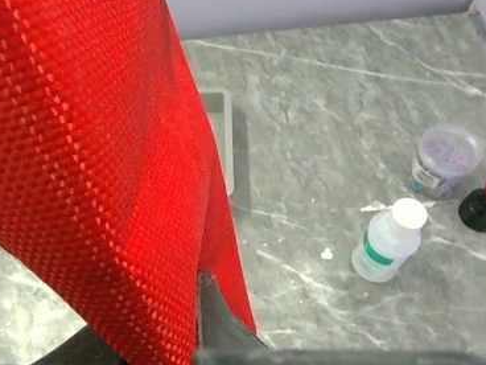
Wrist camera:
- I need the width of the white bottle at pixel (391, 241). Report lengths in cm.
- 4.5 centimeters
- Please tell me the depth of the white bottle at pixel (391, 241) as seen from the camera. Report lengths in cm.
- 44.4 centimeters
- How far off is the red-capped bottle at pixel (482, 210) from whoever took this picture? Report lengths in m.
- 0.512 meters
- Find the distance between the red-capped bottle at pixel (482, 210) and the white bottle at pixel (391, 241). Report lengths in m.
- 0.138 meters
